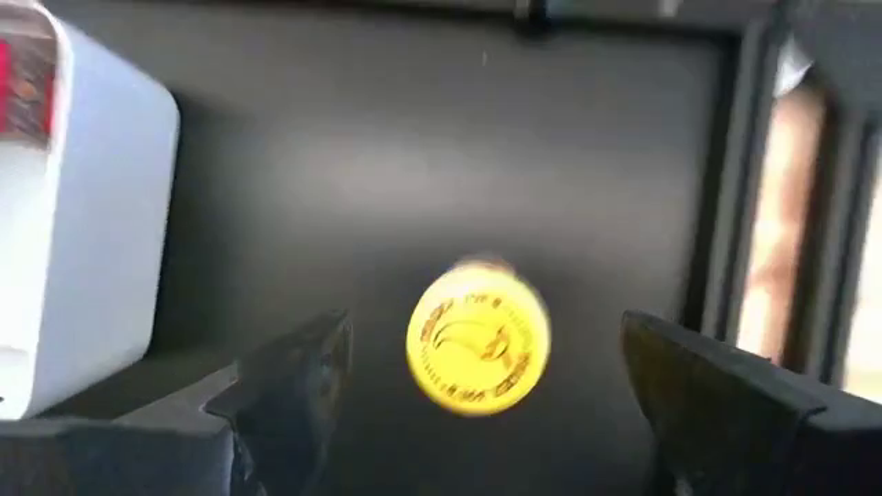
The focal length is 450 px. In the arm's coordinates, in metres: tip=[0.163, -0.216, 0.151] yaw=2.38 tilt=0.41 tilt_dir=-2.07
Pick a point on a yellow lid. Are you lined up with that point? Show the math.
Yellow lid: at (480, 339)
Spot straight below the gripper: (490, 310)
Error right in the image ≈ -0.003 m
Error up in the image ≈ -0.010 m
Image right, in the arm's axes = (cos(yaw), sin(yaw)) = (cos(2.38), sin(2.38)) = (-0.724, 0.690)
Image up, in the arm's axes = (-sin(yaw), cos(yaw)) = (-0.690, -0.724)
Move = error right × image right + error up × image up = -0.003 × (-0.724, 0.690) + (-0.010) × (-0.690, -0.724) = (0.009, 0.005) m
Target = tip + move = (0.163, -0.216) + (0.009, 0.005) = (0.172, -0.211) m
Length of the move = √(0.009² + 0.005²) = 0.010 m
Lined up (within 0.02 m)? 0.010 < 0.02, so yes
